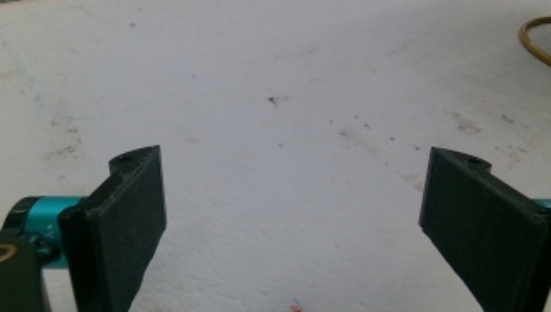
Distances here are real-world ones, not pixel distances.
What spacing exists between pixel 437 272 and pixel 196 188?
0.359ft

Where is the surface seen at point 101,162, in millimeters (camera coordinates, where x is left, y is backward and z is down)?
(87, -179, 3)

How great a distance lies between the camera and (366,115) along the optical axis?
0.232 metres

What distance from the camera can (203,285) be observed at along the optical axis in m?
0.134

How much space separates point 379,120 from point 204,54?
14.1cm

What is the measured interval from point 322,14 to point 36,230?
0.352 meters

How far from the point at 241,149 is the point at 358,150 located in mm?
64

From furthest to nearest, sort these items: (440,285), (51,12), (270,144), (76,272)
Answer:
1. (51,12)
2. (270,144)
3. (440,285)
4. (76,272)

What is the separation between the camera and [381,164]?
0.196m

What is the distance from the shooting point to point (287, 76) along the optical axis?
263mm

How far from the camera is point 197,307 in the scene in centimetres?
12.7

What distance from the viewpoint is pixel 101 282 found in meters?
0.068

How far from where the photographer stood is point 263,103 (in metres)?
0.231

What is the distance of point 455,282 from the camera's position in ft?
0.472

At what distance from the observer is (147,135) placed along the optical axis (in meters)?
0.197

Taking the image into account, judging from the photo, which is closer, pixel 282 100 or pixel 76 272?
pixel 76 272

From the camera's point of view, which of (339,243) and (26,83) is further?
(26,83)

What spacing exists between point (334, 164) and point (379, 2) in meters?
0.296

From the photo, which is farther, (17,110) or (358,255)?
(17,110)

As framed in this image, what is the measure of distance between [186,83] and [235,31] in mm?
104

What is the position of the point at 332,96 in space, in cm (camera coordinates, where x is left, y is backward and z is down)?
(-3.8, -24.5, -3.9)

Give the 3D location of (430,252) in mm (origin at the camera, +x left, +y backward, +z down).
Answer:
(-65, -154, 40)

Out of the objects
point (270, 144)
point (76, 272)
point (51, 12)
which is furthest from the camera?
point (51, 12)
